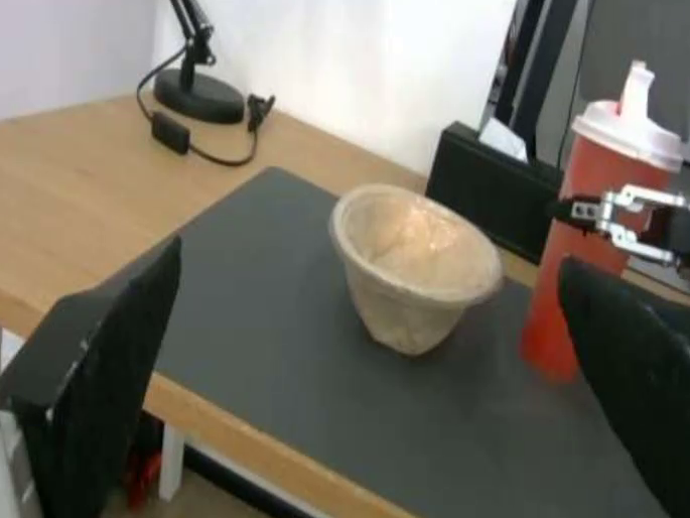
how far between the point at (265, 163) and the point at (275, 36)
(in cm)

Around 32.8cm, point to point.

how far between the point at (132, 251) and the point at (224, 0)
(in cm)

Around 64.0cm, point to point.

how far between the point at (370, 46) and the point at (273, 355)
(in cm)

Around 62.5cm, point to point.

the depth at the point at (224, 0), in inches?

Somewhere near 37.4in.

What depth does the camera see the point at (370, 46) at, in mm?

I'd say 894mm.

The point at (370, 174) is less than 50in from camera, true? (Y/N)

Y

